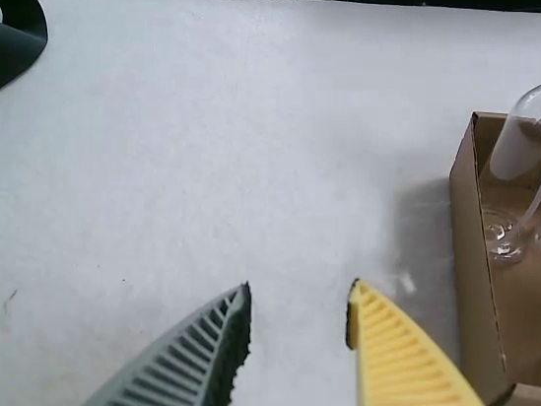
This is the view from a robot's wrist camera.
- I'd like the distance from the camera to the box seen at (471, 261). No need to be exact.
- 204mm.
- Say which is nearer to the lens: pixel (360, 151) or pixel (259, 354).
- Pixel (259, 354).
- Who's closer to the camera, pixel (538, 292) or pixel (427, 33)?
- Pixel (538, 292).
- What is the distance between the camera and pixel (341, 236)? No need to be exact.
- 252mm.
- What's the depth to pixel (166, 313)? No need to be exact.
- 227mm.
- Quick one: depth of pixel (168, 264)? No need to be exact.
- 246mm.
